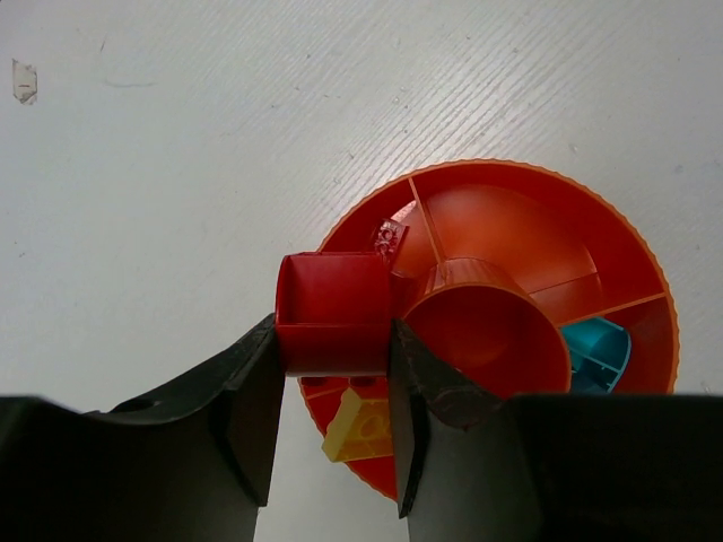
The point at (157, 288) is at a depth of thirty-one centimetres.
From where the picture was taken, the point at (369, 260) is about fourteen centimetres away.
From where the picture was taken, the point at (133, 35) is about twenty-nine centimetres away.
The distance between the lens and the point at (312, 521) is thirty-one centimetres.
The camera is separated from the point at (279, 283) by fourteen centimetres.
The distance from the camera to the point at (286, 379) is thirty centimetres.
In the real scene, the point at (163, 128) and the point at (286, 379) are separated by nineteen centimetres, point to point.
